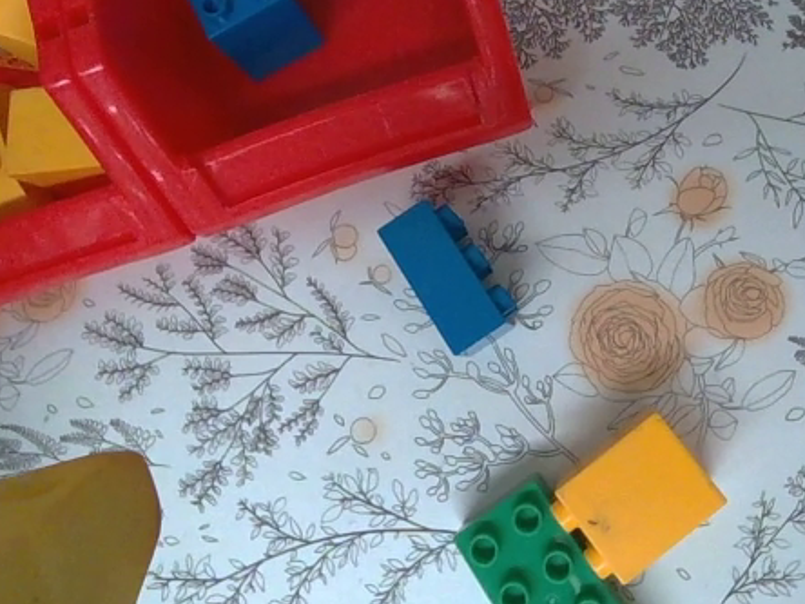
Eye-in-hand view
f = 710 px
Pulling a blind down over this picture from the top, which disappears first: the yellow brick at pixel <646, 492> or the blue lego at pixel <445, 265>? the blue lego
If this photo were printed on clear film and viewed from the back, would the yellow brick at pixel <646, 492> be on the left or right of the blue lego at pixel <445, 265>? left
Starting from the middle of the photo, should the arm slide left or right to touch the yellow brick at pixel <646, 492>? right
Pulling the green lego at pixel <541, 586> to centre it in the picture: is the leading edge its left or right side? left
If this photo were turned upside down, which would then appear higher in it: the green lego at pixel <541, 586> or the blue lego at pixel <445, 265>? the green lego
